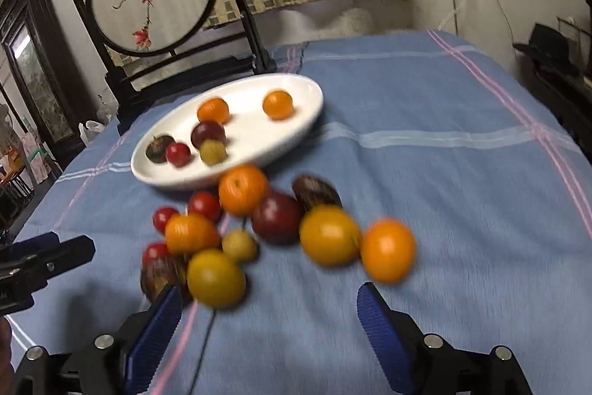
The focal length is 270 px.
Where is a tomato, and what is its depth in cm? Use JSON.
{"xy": [203, 204], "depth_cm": 23.0}
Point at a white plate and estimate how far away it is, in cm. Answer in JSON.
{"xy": [245, 97], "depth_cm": 39.2}
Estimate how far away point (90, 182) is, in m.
0.405
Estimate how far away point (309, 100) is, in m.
0.307
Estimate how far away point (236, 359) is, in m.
0.150
